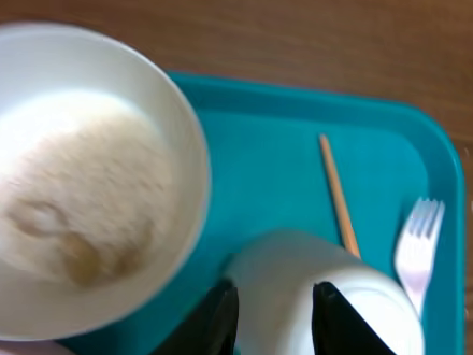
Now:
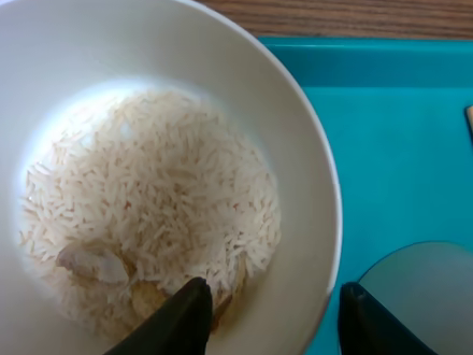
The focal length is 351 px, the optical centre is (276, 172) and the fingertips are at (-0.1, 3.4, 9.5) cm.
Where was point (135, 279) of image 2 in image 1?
[66, 230]
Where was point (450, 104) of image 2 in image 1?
[307, 133]
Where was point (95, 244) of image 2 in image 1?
[36, 203]
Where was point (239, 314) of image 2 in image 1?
[142, 263]
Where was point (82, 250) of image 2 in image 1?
[25, 207]
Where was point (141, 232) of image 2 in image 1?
[74, 198]
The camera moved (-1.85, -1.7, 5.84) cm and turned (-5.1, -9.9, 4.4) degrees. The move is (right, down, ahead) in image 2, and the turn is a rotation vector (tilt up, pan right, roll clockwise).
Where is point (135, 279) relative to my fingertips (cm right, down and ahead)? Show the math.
Same point in image 1: (66, 230)
Lens distortion: small
With the camera's turn undone = (66, 230) rotated by (5.1, 9.9, -4.4) degrees = (146, 207)
Parallax in y = 207 - 279 = -72 px
Pixels from centre = 207 - 172 = 35 px
Depth = (focal length * move down - pixels from centre * move ahead) / parallax = (351 * (-1.7) - 35 * 5.84) / (-72) = (-596.7 - 204.4) / (-72) = -801.1 / (-72) = 11.1 cm
Right of the camera = (x - centre x) * depth / focal length = (135 - 276) * 11.1 / 351 = -4.5 cm
Down from the camera = (y - centre y) * depth / focal length = (279 - 172) * 11.1 / 351 = 3.4 cm
From the fingertips = (right, down, depth) - fingertips = (-4.5, 3.4, 11.1) - (-0.1, 3.4, 9.5) = (-4.4, 0.0, 1.6) cm
Would the fingertips close on that exact spot? maybe
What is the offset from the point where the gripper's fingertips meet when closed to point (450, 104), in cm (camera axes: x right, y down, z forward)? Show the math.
Same point in image 1: (307, 133)
Lens distortion: small
With the camera's turn undone = (307, 133) rotated by (5.1, 9.9, -4.4) degrees = (366, 94)
Parallax in x = 366 - 450 = -84 px
Pixels from centre = 366 - 276 = 90 px
Depth = (focal length * move right - pixels from centre * move ahead) / parallax = (351 * (-1.85) - 90 * 5.84) / (-84) = (-649.35 - 525.6) / (-84) = -1174.95 / (-84) = 14.0 cm
Right of the camera = (x - centre x) * depth / focal length = (450 - 276) * 14.0 / 351 = 6.9 cm
Down from the camera = (y - centre y) * depth / focal length = (104 - 172) * 14.0 / 351 = -2.7 cm
From the fingertips = (right, down, depth) - fingertips = (6.9, -2.7, 14.0) - (-0.1, 3.4, 9.5) = (7.0, -6.1, 4.5) cm
Would the fingertips close on that exact spot? no
